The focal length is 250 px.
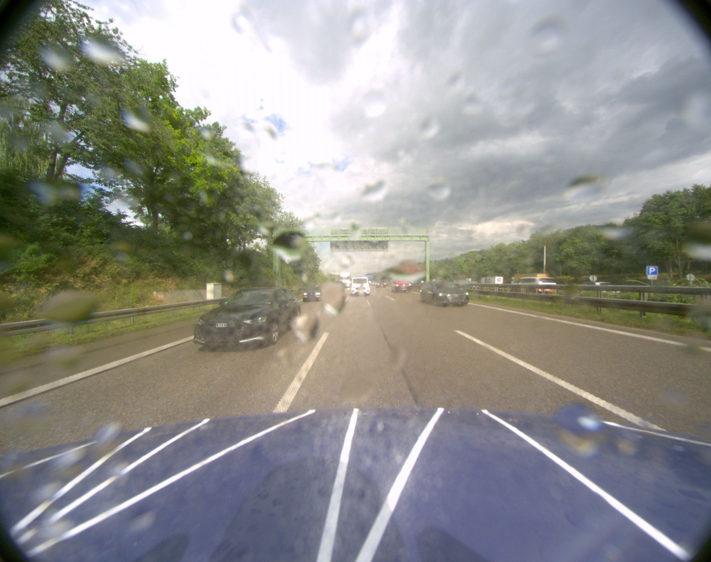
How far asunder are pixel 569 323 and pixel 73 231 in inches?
942

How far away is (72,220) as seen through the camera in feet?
44.2

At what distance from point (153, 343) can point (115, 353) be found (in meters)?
0.93

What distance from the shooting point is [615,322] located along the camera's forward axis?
7.57m

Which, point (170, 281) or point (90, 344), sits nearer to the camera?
point (90, 344)

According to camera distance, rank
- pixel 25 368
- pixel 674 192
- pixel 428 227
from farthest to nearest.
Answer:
pixel 674 192, pixel 428 227, pixel 25 368

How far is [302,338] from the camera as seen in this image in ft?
24.6

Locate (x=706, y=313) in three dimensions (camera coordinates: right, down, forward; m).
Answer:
(8.04, 0.67, 5.75)

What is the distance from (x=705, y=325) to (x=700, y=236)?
64.7 meters

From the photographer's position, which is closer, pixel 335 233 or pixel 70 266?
pixel 70 266

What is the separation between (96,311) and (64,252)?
3.96 m

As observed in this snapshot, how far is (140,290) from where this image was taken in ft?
46.3

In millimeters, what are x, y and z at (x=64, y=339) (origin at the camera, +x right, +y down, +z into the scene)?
(-8648, 1653, 7389)

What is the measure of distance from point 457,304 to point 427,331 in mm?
7779

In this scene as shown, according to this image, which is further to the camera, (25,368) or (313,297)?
(313,297)

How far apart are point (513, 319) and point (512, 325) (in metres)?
1.39

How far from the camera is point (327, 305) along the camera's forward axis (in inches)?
704

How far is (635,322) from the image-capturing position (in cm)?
728

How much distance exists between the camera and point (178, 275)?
1812cm

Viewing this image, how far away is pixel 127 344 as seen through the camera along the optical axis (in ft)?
24.1

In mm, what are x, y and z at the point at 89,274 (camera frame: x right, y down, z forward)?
(-13525, -480, 12607)

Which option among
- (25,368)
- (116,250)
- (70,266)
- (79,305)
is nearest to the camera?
(25,368)

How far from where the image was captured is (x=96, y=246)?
1403 centimetres
